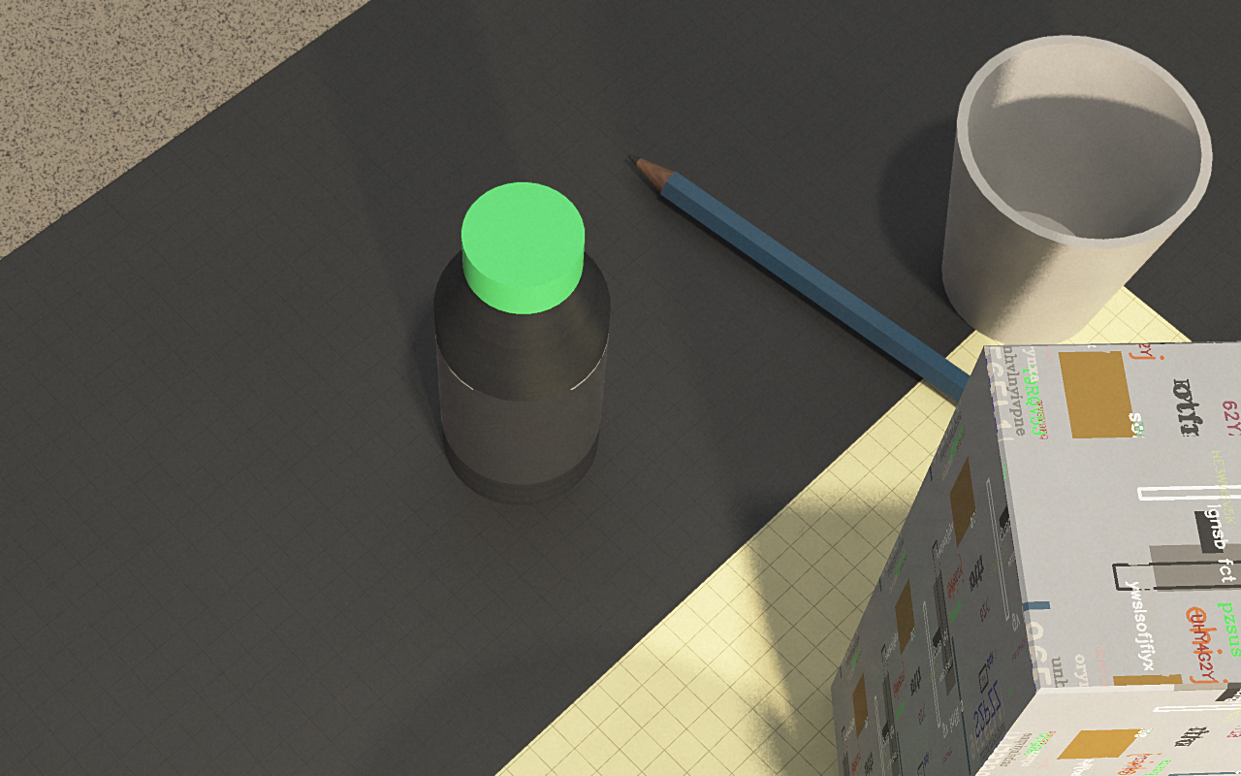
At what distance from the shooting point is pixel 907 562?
43.8 cm

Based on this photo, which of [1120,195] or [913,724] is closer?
[913,724]

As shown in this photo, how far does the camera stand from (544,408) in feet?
1.676

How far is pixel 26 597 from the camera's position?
1.785 ft

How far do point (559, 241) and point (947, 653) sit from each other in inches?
5.62

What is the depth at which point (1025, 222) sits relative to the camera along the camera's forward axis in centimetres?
52.7

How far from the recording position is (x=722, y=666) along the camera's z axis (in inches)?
21.42

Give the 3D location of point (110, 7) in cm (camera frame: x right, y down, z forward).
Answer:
(-39.0, -29.1, 149.5)

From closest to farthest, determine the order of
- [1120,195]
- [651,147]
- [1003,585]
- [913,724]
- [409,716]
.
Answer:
[1003,585], [913,724], [409,716], [1120,195], [651,147]

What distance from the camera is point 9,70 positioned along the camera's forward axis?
1.464m

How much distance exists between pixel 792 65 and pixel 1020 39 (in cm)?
7.8

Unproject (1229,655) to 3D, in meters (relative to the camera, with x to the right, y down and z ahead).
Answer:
(0.106, 0.046, 0.340)

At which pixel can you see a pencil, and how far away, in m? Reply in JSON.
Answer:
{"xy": [806, 278], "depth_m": 0.593}

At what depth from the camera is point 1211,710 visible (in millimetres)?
349

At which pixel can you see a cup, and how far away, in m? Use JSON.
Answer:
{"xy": [1066, 174], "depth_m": 0.597}

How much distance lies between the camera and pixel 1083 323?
1.926ft

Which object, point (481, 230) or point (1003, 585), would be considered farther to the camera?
point (481, 230)

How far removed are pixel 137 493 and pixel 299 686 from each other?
0.076 m
